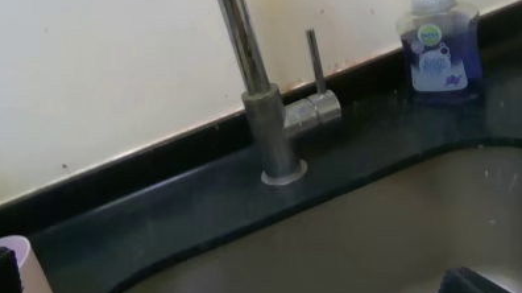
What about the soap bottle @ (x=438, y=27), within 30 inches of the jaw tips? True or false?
True

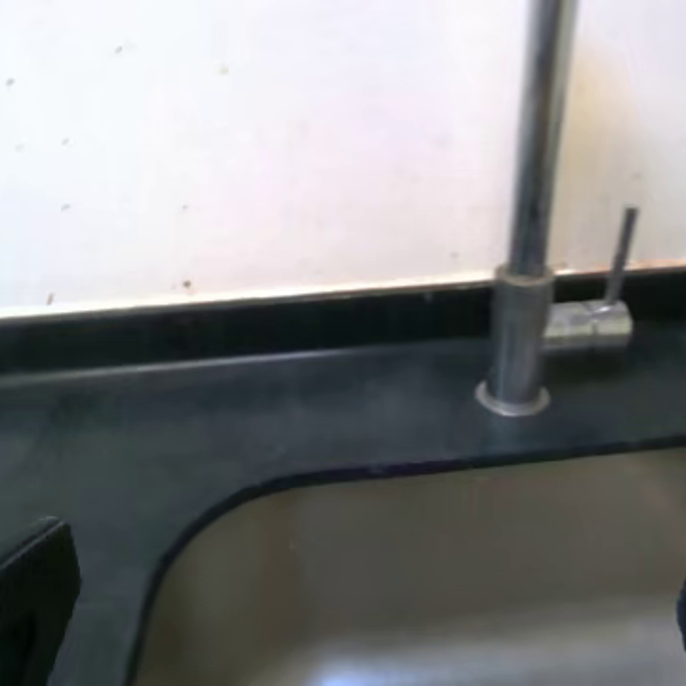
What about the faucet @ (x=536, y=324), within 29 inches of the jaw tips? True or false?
True

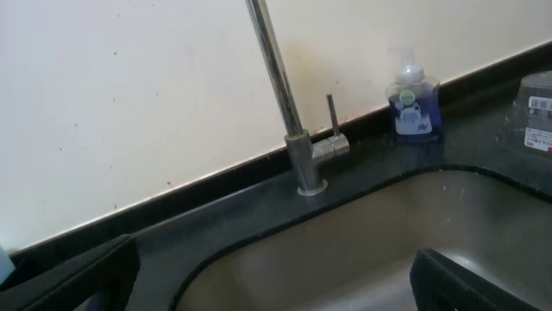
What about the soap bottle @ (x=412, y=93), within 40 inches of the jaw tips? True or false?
True

